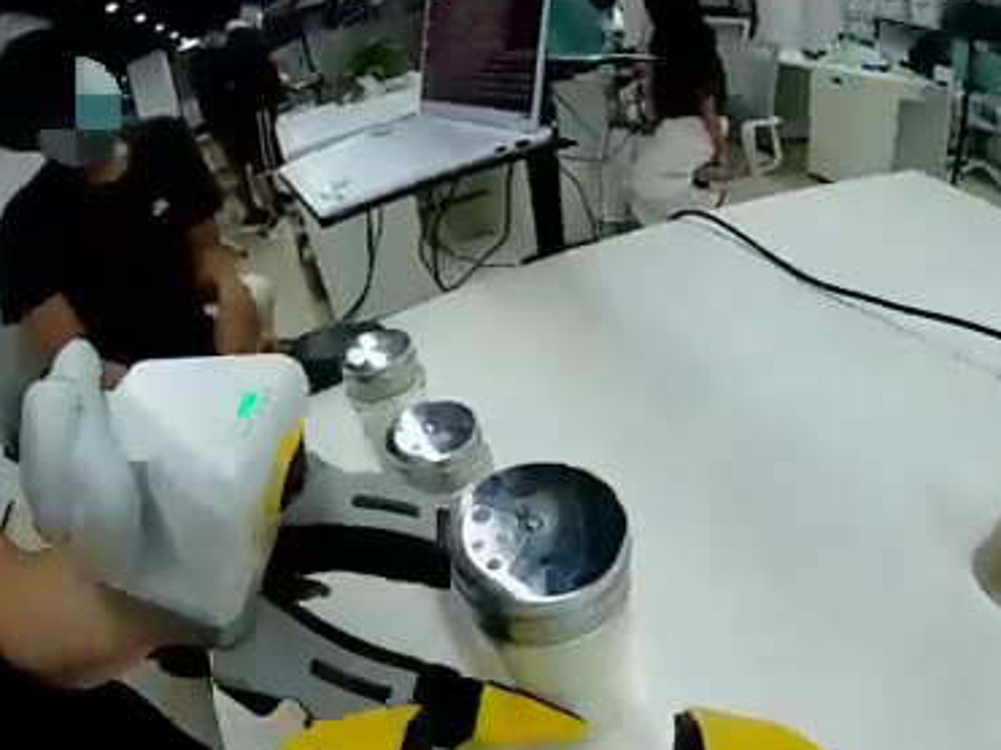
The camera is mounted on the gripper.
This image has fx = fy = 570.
Input: I need the width of the shaker at (538, 535).
Output: Best guess: 4.7cm.
Input: Estimate the camera's range to the shaker at (538, 535).
Output: Roughly 15.7cm.
